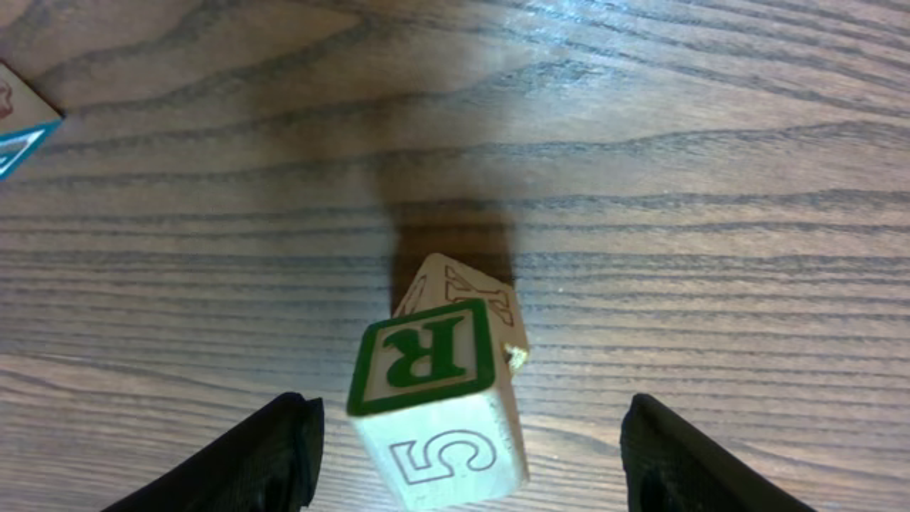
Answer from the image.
Q1. Tell me the end-effector-frame translation to the cube at (431,398). Use millimeters.
A1. Left by 4 millimeters, up by 12 millimeters and back by 7 millimeters.

